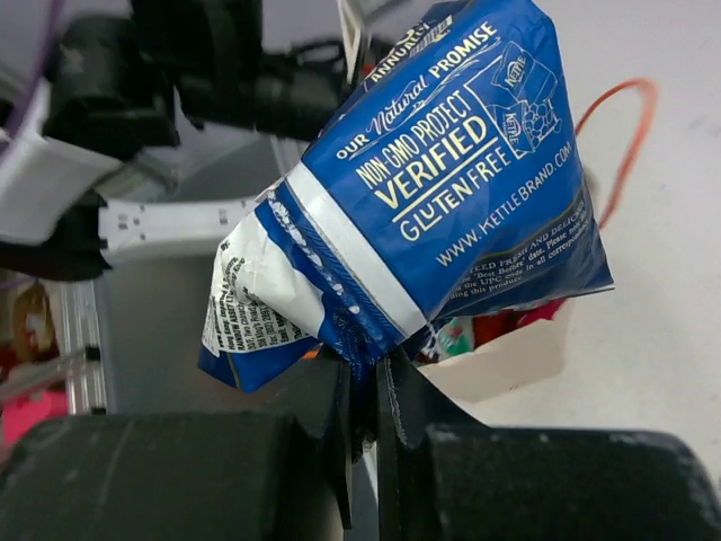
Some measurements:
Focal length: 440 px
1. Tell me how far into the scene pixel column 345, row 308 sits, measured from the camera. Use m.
Roughly 0.104 m
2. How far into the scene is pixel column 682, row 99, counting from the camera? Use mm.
Roughly 542 mm
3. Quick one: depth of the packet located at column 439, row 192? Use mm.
Roughly 101 mm
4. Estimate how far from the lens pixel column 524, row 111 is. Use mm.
Roughly 103 mm
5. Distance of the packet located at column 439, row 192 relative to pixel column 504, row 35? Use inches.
Roughly 1.5 in
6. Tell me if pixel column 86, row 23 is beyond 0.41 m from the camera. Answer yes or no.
No
